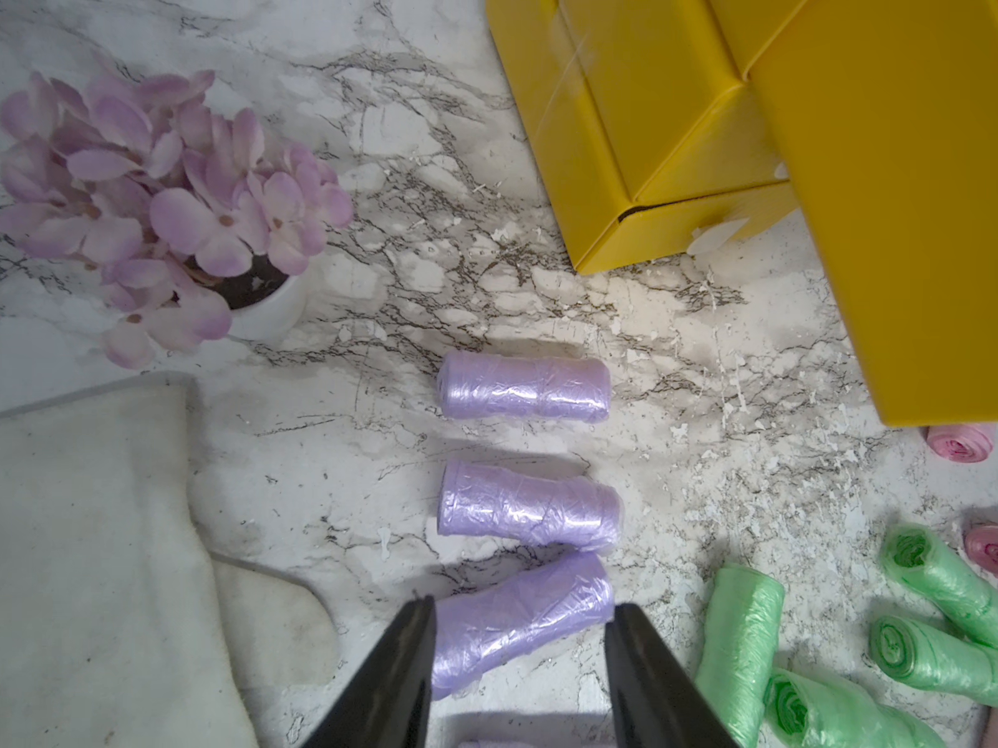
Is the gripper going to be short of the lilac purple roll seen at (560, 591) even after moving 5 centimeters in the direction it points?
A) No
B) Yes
B)
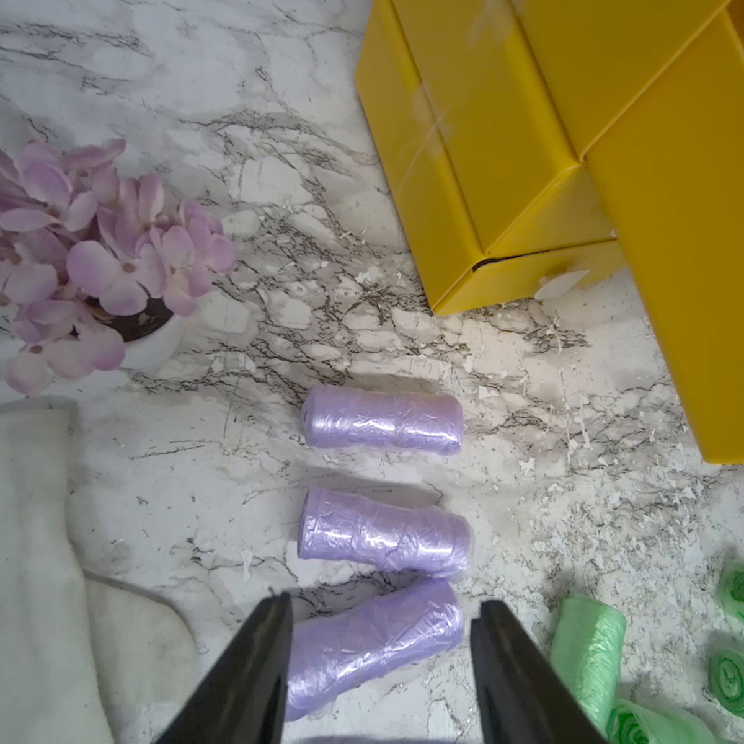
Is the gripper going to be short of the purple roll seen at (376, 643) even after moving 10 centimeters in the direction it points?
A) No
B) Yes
A)
